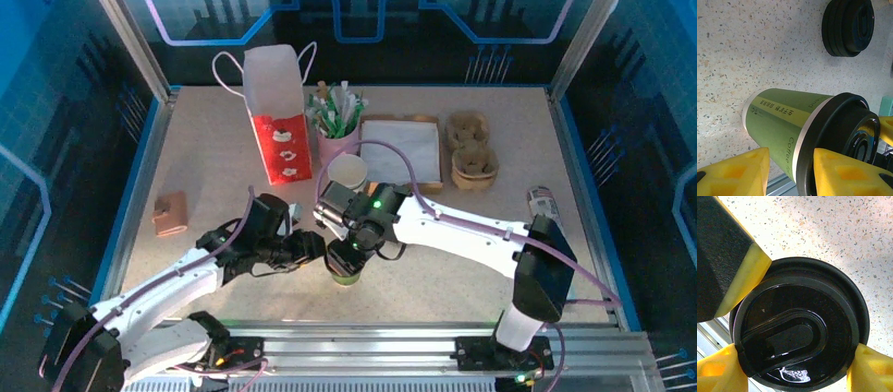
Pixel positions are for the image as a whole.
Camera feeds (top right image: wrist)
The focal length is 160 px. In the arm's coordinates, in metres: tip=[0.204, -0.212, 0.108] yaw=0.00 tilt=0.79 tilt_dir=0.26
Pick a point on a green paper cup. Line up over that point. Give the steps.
Green paper cup: at (780, 118)
Where the gripper would land: (723, 111)
Offset right in the picture ~ 0.017 m
Offset up in the picture ~ 0.009 m (measured in the arm's xy plane; from this camera angle, the point appears below the landing spot)
Picture right, in the arm's axes = (cos(yaw), sin(yaw)) = (cos(0.00), sin(0.00)) = (1.000, 0.000)
Picture up, in the arm's axes = (-sin(yaw), cos(yaw)) = (0.000, 1.000)
Move = offset right * picture right + offset up * picture up = 0.017 * (1.000, 0.000) + 0.009 * (0.000, 1.000) = (0.017, 0.009) m
Goal = tip + move = (0.204, -0.212) + (0.017, 0.009) = (0.221, -0.203) m
Length of the move = sqrt(0.017**2 + 0.009**2) = 0.019 m
Lined up to begin with (within 0.02 m)? 0.019 < 0.02, so yes
